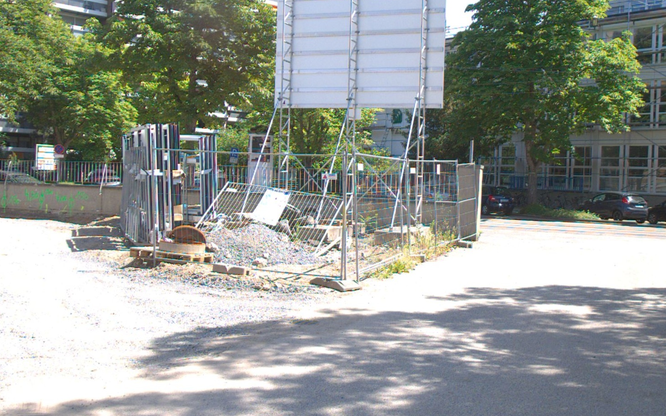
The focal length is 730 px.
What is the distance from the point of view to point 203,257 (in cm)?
1263

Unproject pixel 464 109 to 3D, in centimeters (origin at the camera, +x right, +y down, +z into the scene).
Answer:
(705, -505, 3893)

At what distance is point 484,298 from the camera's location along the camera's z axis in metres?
10.5

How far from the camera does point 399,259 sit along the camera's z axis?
44.8 ft

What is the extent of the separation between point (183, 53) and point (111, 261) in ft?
47.9

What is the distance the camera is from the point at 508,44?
35107 millimetres

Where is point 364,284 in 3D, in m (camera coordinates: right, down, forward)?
(0.49, 1.15, 11.63)

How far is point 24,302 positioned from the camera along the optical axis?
938 cm

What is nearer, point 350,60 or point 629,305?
point 629,305

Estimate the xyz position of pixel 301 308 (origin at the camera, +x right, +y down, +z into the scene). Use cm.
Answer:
(-40, 121, 940)

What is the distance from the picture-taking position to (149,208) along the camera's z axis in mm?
14993

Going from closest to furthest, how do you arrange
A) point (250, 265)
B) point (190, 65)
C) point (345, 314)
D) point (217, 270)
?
point (345, 314) → point (217, 270) → point (250, 265) → point (190, 65)

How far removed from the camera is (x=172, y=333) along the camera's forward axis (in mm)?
7951

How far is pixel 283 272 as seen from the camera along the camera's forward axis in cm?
1174

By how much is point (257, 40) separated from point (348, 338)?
67.2ft

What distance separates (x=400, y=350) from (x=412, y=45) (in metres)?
13.9

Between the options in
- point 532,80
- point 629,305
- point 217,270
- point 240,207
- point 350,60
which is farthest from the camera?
point 532,80

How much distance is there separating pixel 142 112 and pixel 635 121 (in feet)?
129

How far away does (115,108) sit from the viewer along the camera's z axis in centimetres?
4981

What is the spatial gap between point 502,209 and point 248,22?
18130 mm

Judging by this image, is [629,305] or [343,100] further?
[343,100]

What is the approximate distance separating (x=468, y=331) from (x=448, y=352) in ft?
3.51

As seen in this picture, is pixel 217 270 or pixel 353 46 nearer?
pixel 217 270
